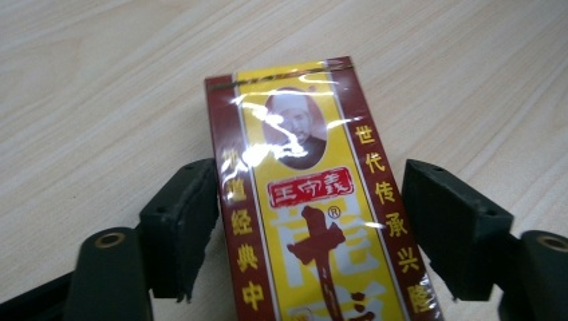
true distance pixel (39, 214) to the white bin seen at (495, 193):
White bin not found.
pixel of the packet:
(315, 201)
